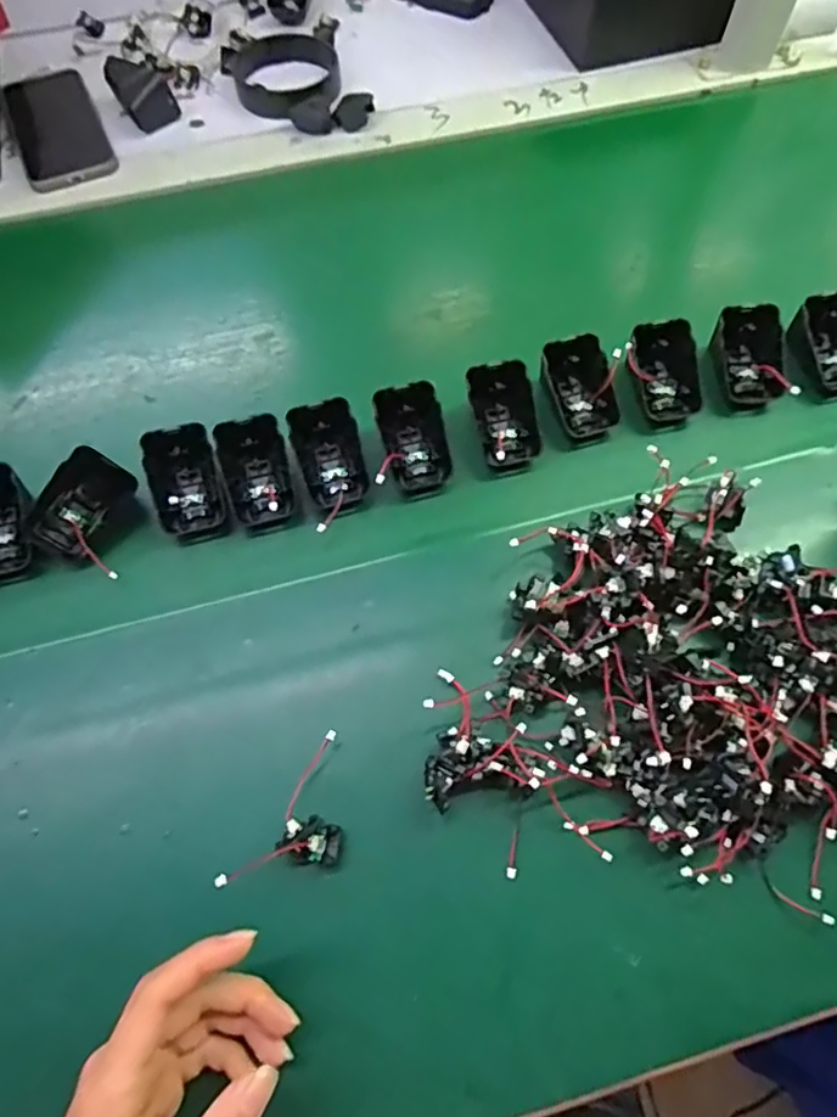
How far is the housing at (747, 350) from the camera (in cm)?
50.0
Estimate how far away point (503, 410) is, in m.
0.455
